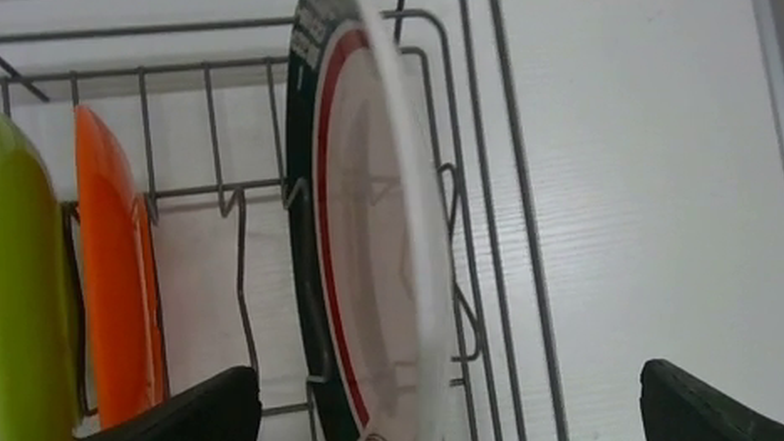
Is the end effector offset to the left relative to the lime green plate seen at (9,297)? Write 1 for yes and 0 for no. -> 0
Would the gripper fingertips undershoot the orange plate seen at (114,287) given a forward move of 60 mm? Write 1 for yes and 0 for no. -> 0
which direction should the gripper slide sideways so it gets farther from the orange plate seen at (114,287)? -> right
Quick check: if the gripper pushes 20 mm straight ahead, do the fingertips stop short of the lime green plate seen at (9,297)? Write 1 for yes and 0 for no. -> 1
